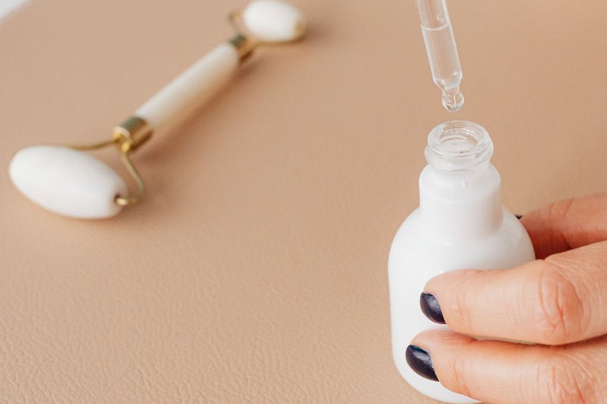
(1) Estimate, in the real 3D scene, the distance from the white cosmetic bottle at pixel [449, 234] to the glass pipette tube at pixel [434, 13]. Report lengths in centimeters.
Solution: 5.8 centimeters
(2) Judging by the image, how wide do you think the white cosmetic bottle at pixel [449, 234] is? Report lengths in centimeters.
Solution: 3.3 centimeters
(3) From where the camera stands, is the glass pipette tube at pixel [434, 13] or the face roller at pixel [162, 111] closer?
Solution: The glass pipette tube
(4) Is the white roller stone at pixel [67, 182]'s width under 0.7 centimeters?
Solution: Nope
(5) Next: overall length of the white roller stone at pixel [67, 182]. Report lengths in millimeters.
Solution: 34 millimeters
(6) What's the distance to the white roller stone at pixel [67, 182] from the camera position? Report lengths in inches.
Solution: 16.5 inches
